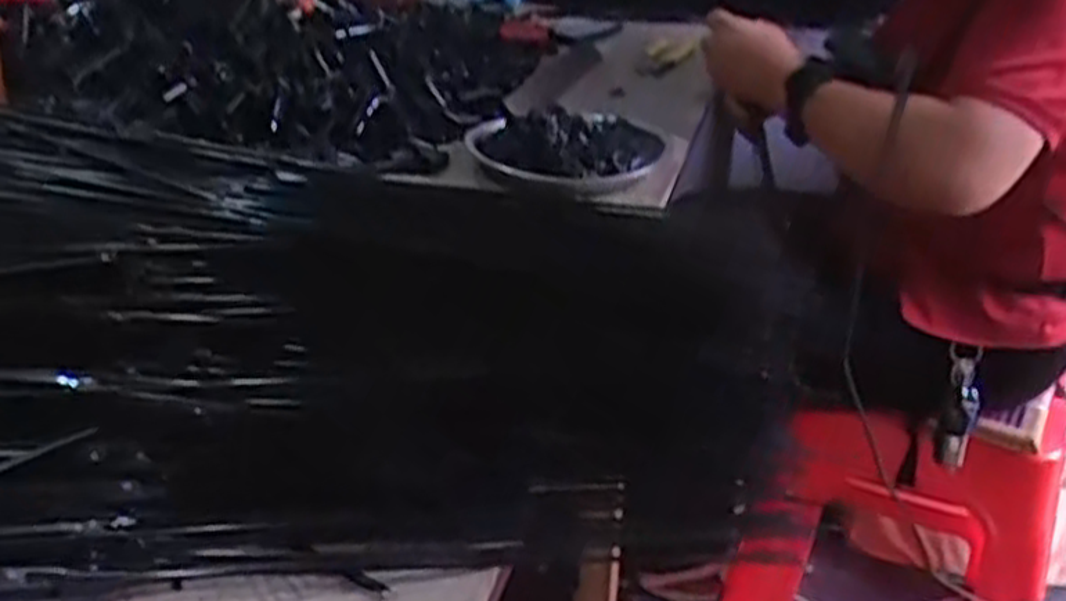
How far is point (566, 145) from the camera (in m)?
0.909
